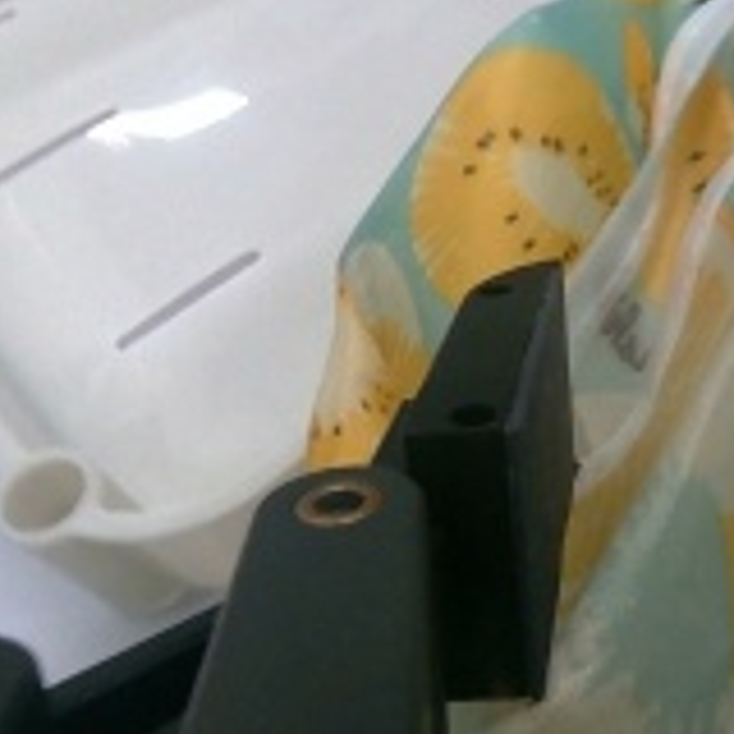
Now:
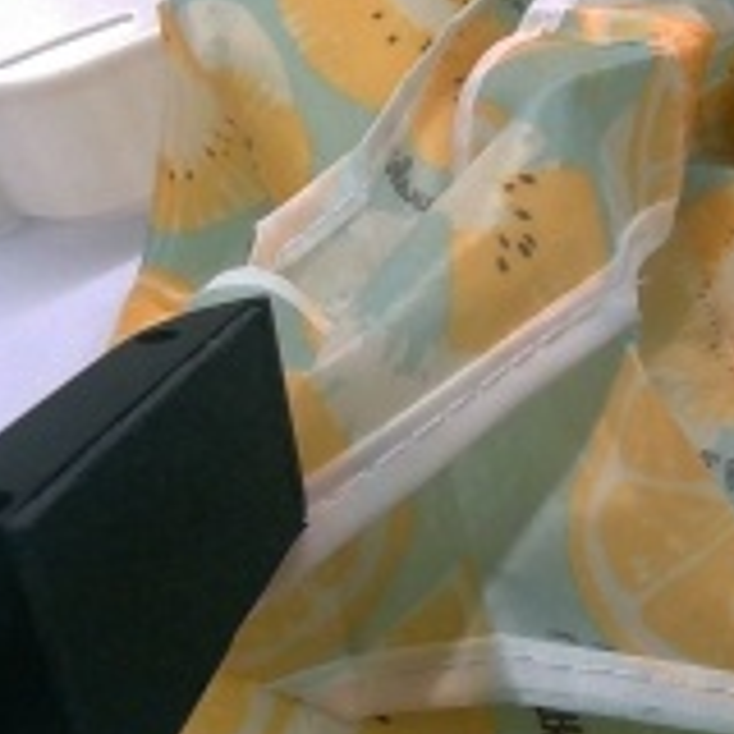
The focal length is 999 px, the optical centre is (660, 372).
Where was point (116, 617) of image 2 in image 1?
on the gripper
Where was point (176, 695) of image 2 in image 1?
on the gripper
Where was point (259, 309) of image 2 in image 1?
on the gripper
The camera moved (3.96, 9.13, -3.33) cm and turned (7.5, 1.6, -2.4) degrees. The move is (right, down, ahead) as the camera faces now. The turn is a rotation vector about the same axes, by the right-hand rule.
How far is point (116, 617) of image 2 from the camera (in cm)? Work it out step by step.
Match in image 1: it moves with the camera, so can't triangulate
Estimated depth: about 6.6 cm
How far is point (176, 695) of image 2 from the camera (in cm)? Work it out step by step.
Match in image 1: it moves with the camera, so can't triangulate
Estimated depth: about 7.2 cm
